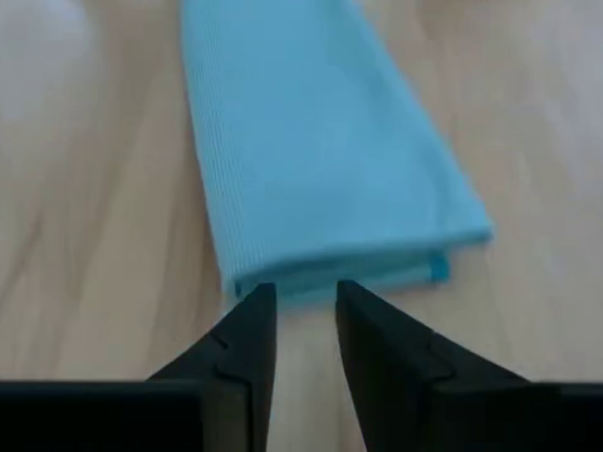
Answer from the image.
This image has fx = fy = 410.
Q1. How much distance separates the camera from the point at column 358, row 182?
A1. 14.4 cm

Q2. The point at column 37, row 274: less than 20 cm from camera? True or false?
A2. True

Q3. Is the point at column 130, row 133 less than 39 cm from the camera? True or false?
A3. True

Q4. How far does the camera sit from the point at column 200, row 255?
A4. 14.2 cm

Q5. Straight-line distance, the point at column 557, row 141 to the point at column 358, row 182?
A5. 10.8 cm

Q6. In this picture, how far from the camera is the point at column 557, row 141?
A6. 19.2 cm

